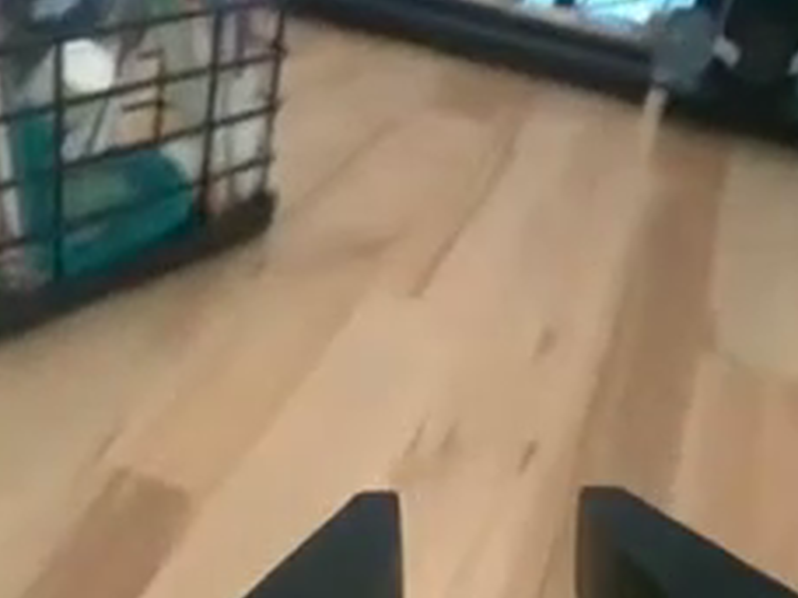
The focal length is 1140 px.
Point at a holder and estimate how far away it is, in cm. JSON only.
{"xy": [19, 211], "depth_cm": 37.5}
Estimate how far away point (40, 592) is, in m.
0.29
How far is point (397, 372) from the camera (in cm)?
41.0
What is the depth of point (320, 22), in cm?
75.5
